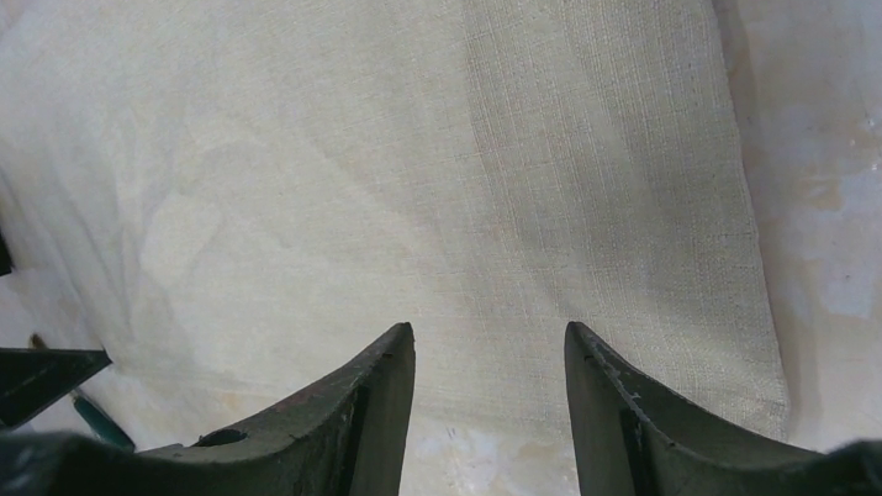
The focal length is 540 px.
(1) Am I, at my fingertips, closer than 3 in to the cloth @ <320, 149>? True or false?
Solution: False
